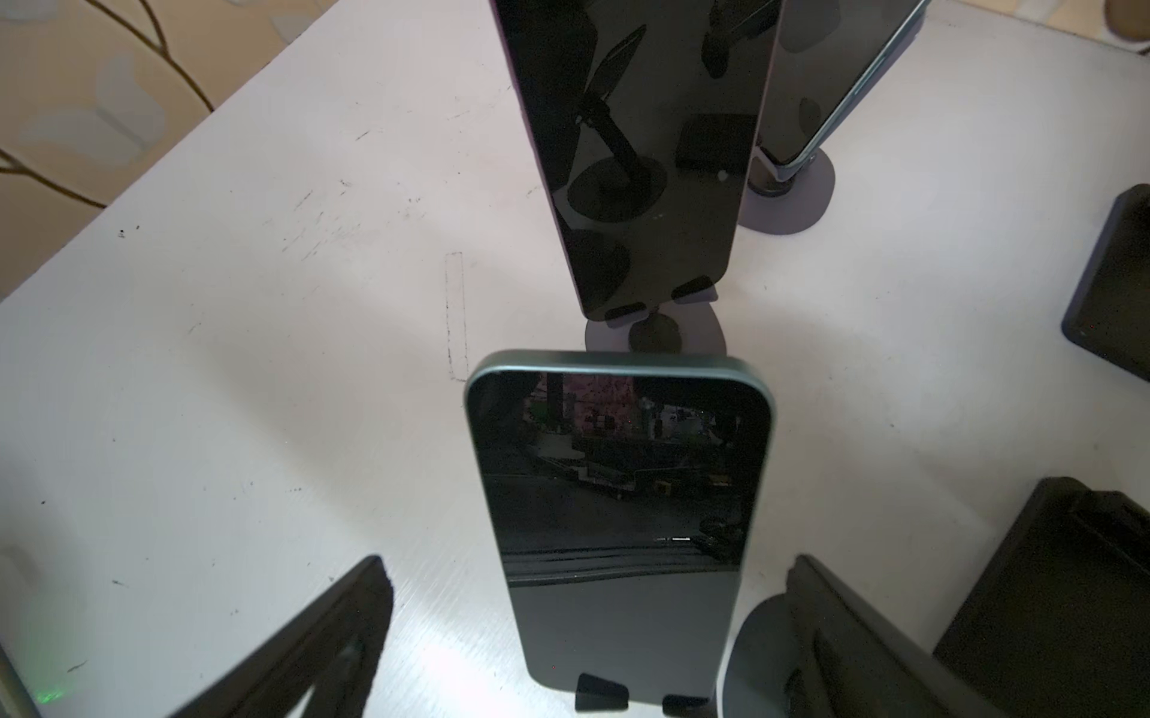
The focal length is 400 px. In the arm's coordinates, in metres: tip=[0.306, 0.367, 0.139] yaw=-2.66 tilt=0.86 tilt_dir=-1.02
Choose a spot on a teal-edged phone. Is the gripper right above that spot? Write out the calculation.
Teal-edged phone: at (622, 497)
Spot straight below the gripper: (592, 567)
Offset right in the picture ≈ 0.009 m
Offset up in the picture ≈ 0.017 m
Picture right, in the arm's axes = (cos(yaw), sin(yaw)) = (cos(-2.66), sin(-2.66)) = (-0.886, -0.463)
Picture up, in the arm's axes = (-sin(yaw), cos(yaw)) = (0.463, -0.886)
Move = offset right · picture right + offset up · picture up = 0.009 · (-0.886, -0.463) + 0.017 · (0.463, -0.886) = (0.000, -0.019) m
Target = tip + move = (0.306, 0.367) + (0.000, -0.019) = (0.306, 0.348) m
Distance to move = √(0.000² + (-0.019)²) = 0.019 m
Lined up (within 0.02 m)? 0.019 < 0.02, so yes
